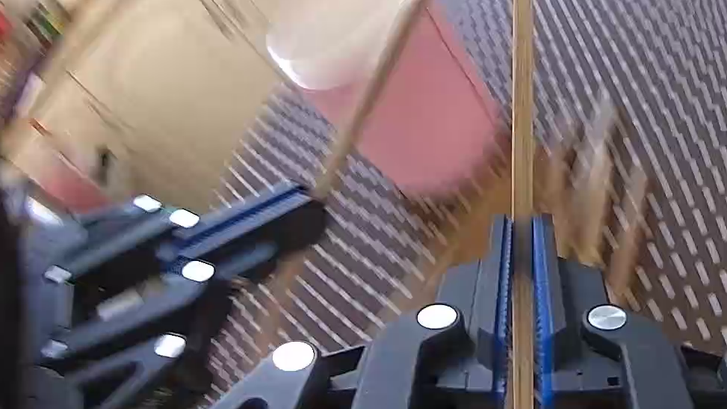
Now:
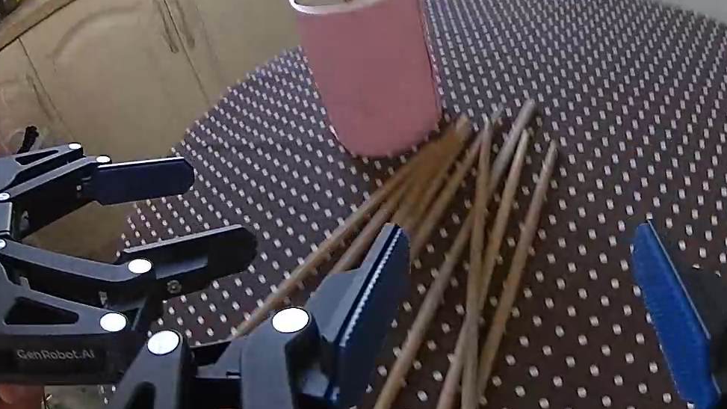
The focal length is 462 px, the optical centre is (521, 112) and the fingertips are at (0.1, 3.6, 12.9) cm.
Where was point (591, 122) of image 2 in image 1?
[681, 122]
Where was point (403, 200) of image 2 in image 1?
[463, 253]
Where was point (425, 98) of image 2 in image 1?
[470, 123]
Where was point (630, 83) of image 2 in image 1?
[724, 54]
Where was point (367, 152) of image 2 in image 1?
[415, 186]
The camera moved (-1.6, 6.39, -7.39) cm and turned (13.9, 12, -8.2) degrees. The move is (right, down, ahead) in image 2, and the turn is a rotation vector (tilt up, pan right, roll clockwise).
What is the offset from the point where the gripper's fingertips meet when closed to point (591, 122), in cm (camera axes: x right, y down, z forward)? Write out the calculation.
In image 1: (681, 122)
Lens distortion: small
Without the rotation = (681, 122) rotated by (-13.9, -12, 8.2) degrees = (572, 250)
Parallax in y = 250 - 122 = 128 px
Pixels from centre = 250 - 112 = 138 px
Depth = (focal length * move down - pixels from centre * move ahead) / parallax = (462 * 6.39 - 138 * (-7.39)) / 128 = (2952.18 - (-1019.82)) / 128 = 3972 / 128 = 31.0 cm
Right of the camera = (x - centre x) * depth / focal length = (591 - 521) * 31.0 / 462 = 4.7 cm
Down from the camera = (y - centre y) * depth / focal length = (122 - 112) * 31.0 / 462 = 0.7 cm
From the fingertips = (right, down, depth) - fingertips = (4.7, 0.7, 31.0) - (0.1, 3.6, 12.9) = (4.6, -2.9, 18.1) cm
If I closed now, would that point be between the fingertips? no
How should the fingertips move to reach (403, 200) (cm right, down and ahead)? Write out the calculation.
In image 1: (463, 253)
Lens distortion: small
Without the rotation = (463, 253) rotated by (-13.9, -12, 8.2) degrees = (315, 382)
Parallax in y = 382 - 200 = 182 px
Pixels from centre = 382 - 112 = 270 px
Depth = (focal length * move down - pixels from centre * move ahead) / parallax = (462 * 6.39 - 270 * (-7.39)) / 182 = (2952.18 - (-1995.3)) / 182 = 4947.48 / 182 = 27.2 cm
Right of the camera ~ -7.2 cm
Down from the camera ~ 5.4 cm
From the fingertips = (right, down, depth) - fingertips = (-7.2, 5.4, 27.2) - (0.1, 3.6, 12.9) = (-7.3, 1.8, 14.3) cm
If I closed now, would that point be between the fingertips? no
